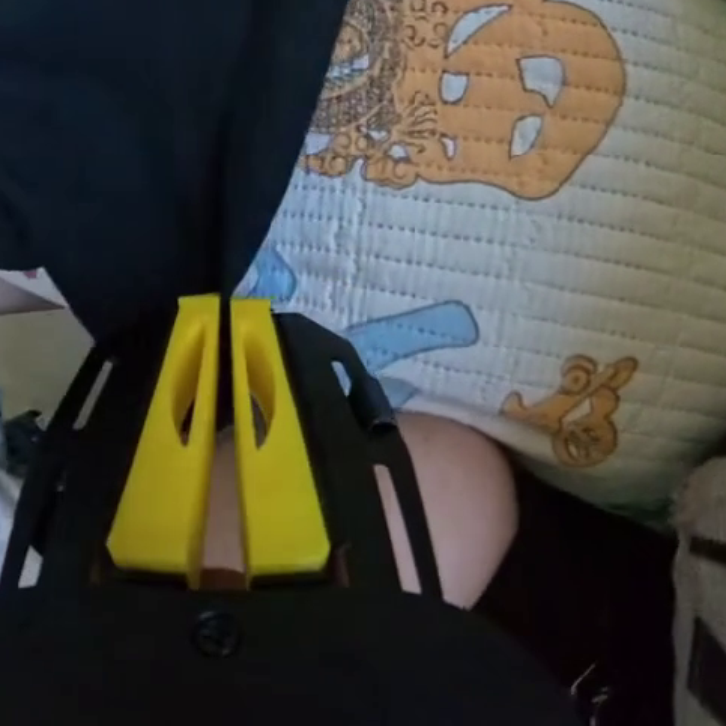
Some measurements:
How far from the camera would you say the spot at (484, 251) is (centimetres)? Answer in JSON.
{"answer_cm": 15.3}

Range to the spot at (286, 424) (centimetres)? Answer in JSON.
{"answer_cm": 8.0}

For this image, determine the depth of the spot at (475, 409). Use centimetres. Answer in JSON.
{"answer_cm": 17.6}

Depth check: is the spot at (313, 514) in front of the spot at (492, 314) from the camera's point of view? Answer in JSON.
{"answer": true}

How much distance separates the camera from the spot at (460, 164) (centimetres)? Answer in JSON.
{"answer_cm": 14.6}

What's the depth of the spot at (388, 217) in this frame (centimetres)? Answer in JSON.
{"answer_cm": 15.7}

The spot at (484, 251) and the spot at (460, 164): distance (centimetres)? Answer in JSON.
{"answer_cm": 3.2}

